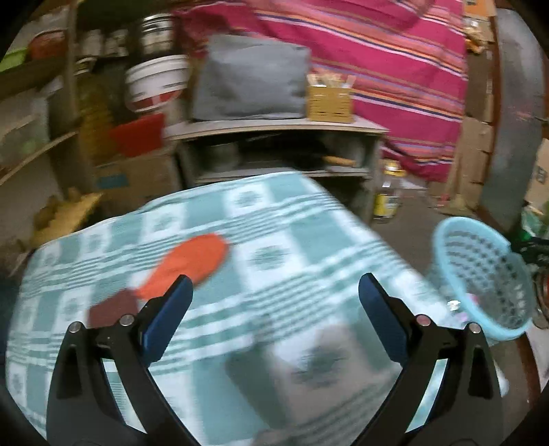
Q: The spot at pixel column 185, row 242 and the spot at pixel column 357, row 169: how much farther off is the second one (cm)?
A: 52.2 centimetres.
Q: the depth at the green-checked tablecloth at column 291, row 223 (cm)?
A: 32.2 centimetres.
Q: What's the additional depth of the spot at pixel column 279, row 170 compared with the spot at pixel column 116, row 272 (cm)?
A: 57.4 centimetres.
